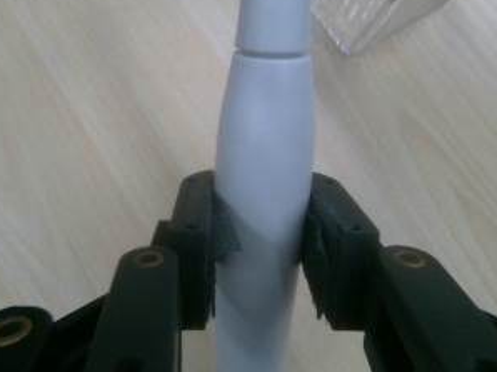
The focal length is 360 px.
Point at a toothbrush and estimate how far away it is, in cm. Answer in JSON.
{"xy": [266, 125], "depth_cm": 7.9}
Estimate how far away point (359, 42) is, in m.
0.185
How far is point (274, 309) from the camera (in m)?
0.096
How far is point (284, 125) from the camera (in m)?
0.079
